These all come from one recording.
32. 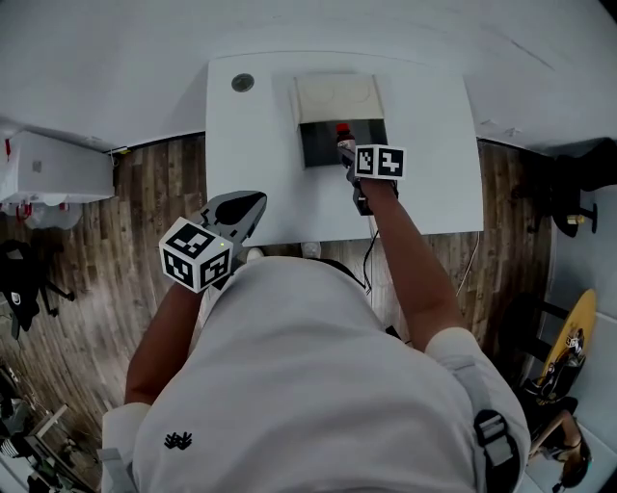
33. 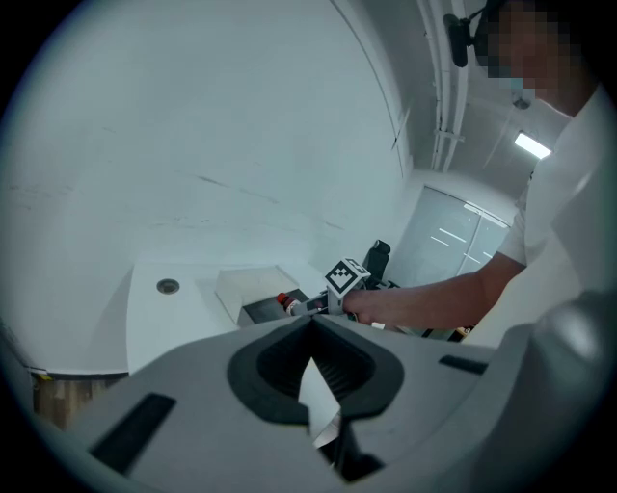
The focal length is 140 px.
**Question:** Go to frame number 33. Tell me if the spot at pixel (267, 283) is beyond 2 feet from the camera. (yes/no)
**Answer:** No.

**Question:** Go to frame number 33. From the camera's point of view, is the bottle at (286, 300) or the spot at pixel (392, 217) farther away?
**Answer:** spot at pixel (392, 217)

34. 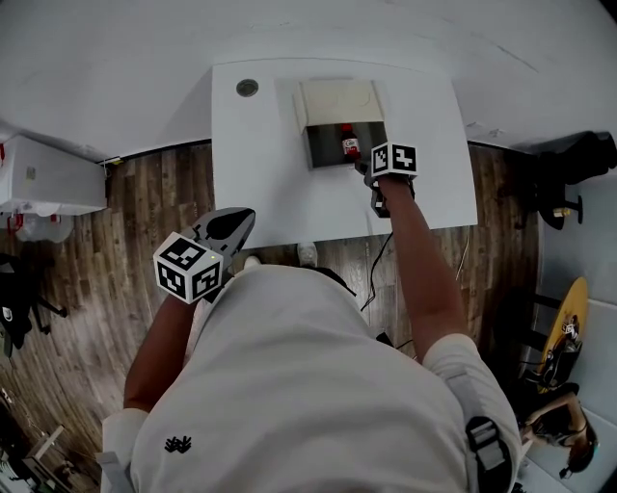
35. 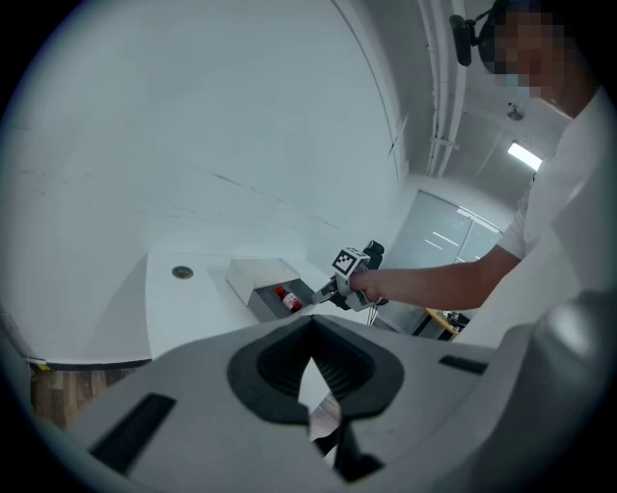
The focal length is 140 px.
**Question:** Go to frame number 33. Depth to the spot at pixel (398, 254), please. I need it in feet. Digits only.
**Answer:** 6.6

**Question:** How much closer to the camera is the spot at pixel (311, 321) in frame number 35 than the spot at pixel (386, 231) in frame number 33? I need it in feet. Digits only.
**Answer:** 6.4

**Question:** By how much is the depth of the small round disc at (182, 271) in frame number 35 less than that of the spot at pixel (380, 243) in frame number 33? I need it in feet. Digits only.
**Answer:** 5.1

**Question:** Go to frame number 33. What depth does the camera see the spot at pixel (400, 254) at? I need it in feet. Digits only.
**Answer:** 6.5

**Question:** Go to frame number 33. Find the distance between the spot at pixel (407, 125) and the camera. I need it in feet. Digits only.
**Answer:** 3.6

